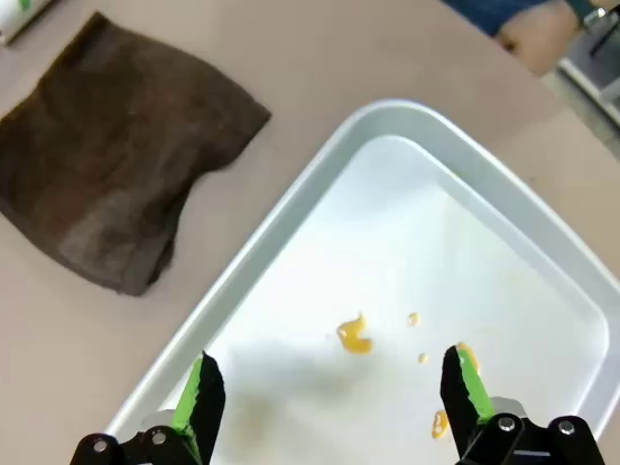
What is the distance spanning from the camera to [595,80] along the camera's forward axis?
1299 millimetres

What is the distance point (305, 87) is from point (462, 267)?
16.5 cm

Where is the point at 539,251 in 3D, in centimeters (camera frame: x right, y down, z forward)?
(17.3, 1.4, 27.6)

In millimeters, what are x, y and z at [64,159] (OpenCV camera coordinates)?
(-160, -48, 232)

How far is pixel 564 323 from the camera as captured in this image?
0.881ft

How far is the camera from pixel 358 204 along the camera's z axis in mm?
263

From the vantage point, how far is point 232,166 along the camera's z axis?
260 millimetres

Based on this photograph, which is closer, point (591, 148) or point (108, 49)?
point (108, 49)

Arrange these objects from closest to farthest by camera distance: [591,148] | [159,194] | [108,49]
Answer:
[159,194] → [108,49] → [591,148]

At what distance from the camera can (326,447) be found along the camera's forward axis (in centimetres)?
23.2

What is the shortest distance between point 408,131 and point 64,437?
0.312m

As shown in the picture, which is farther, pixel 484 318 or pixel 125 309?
pixel 484 318

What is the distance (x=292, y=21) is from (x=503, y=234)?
226mm

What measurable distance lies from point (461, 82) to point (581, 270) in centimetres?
17.6

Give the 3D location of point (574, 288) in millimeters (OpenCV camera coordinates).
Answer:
(209, 44, 275)

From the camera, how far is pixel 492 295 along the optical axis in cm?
26.5

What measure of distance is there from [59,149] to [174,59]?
0.100 m

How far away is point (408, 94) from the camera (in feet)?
0.944

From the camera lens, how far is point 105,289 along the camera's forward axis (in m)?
0.235

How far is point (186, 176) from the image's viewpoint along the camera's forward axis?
9.44 inches

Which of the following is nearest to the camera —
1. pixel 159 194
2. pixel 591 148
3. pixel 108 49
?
pixel 159 194

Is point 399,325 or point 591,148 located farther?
point 591,148

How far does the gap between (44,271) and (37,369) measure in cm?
6.6
